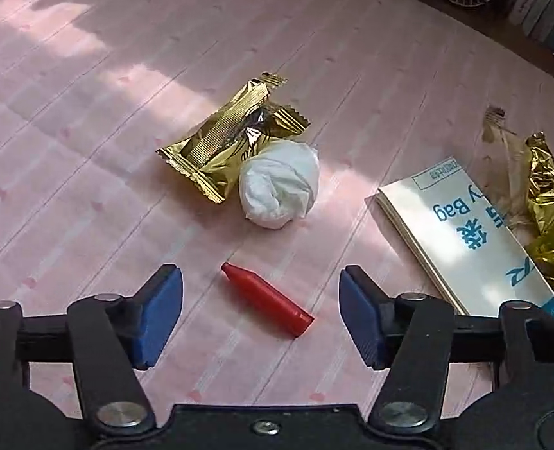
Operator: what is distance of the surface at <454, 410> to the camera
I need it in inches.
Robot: 7.9 inches
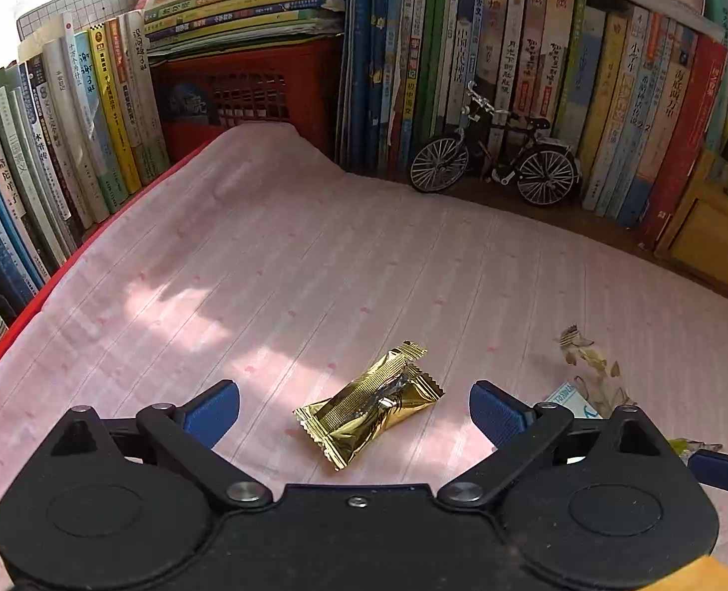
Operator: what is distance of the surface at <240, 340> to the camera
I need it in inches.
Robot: 9.2 inches
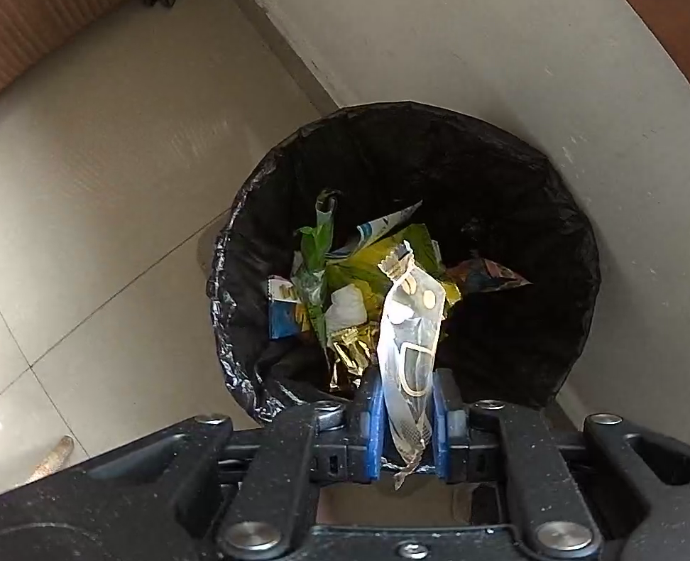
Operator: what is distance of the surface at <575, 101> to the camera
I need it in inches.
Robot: 12.8 inches
